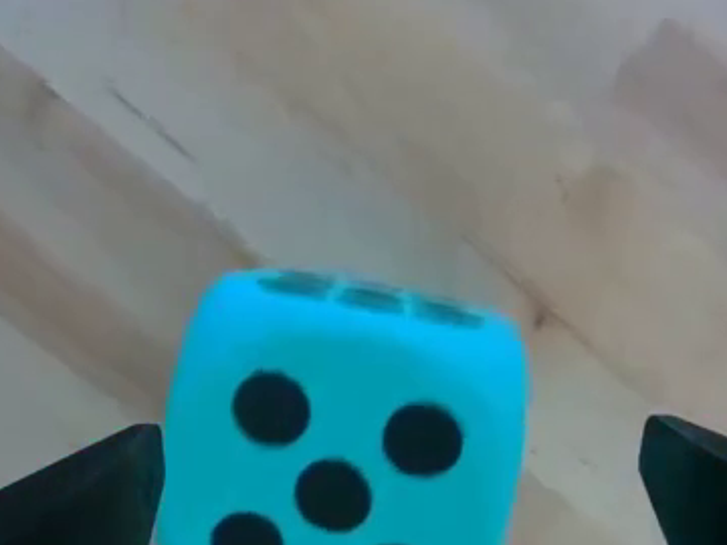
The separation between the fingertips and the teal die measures 3.5 cm.
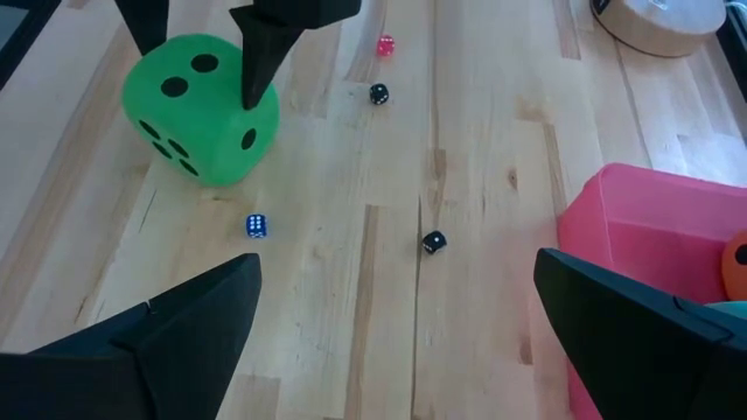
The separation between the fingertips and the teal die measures 18.9 cm.
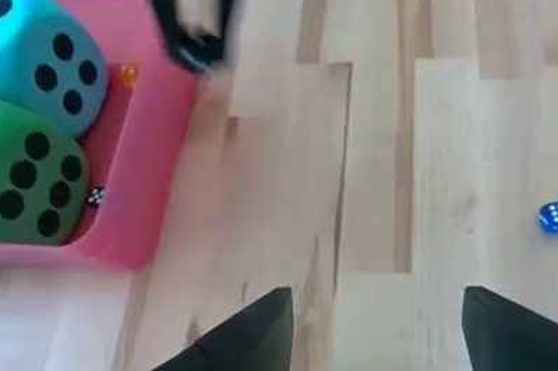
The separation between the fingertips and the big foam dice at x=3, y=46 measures 28.7 cm.
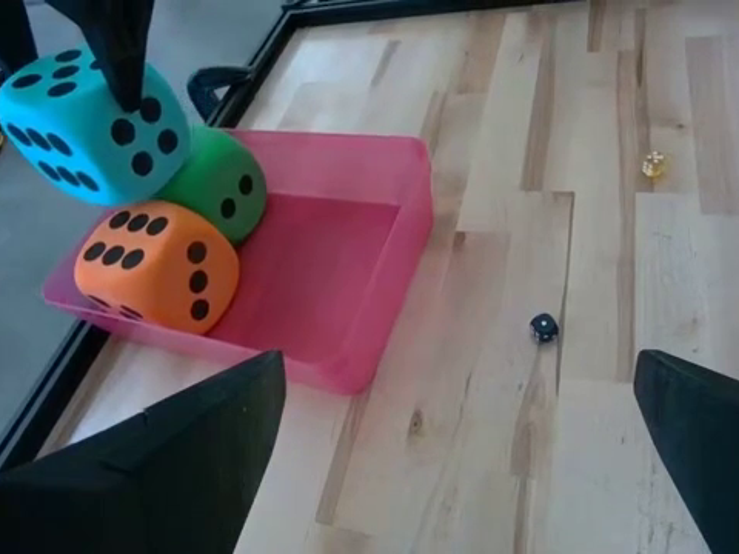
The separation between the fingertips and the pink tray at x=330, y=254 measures 31.1 cm.
